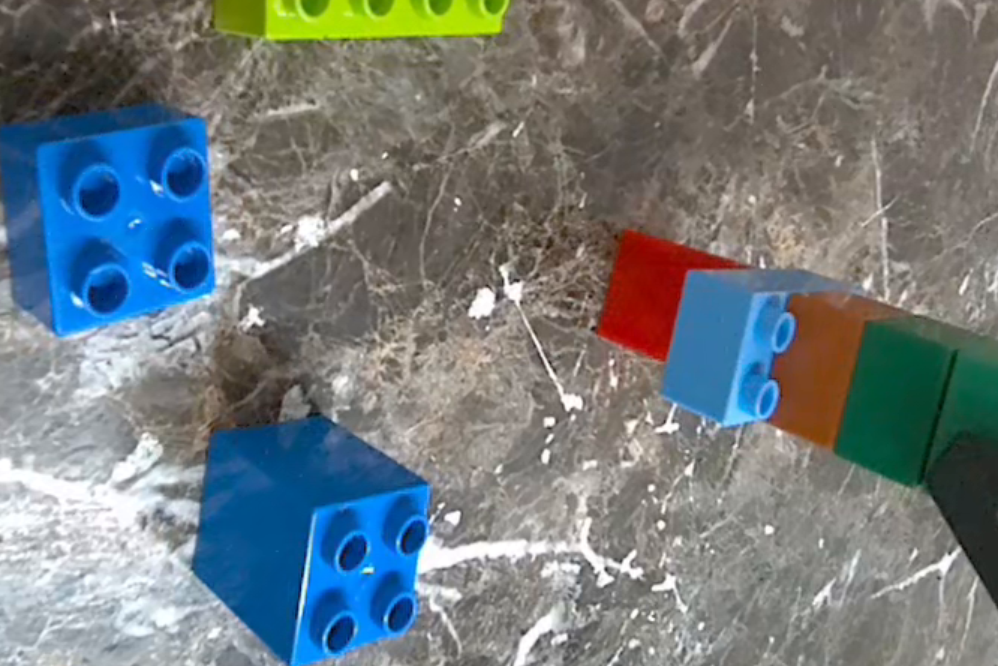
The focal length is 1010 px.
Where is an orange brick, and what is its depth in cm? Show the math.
Pixel: (826, 348)
Edge pixels: (784, 431), (849, 292)
Span in the image = √((849 - 784)² + (431 - 292)²) = 153 px
Physical span ≈ 3.5 cm
Distance from the camera = focal length · physical span / span in the image = 1010 · 3.5 / 153 = 23.1 cm
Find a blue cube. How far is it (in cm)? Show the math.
Pixel: (107, 180)
Edge pixels: (7, 232), (211, 208)
Span in the image = √((211 - 7)² + (232 - 208)²) = 205 px
Physical span ≈ 3.5 cm
Distance from the camera = focal length · physical span / span in the image = 1010 · 3.5 / 205 = 17.2 cm
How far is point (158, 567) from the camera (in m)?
0.218
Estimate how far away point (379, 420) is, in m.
0.253
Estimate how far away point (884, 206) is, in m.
0.422
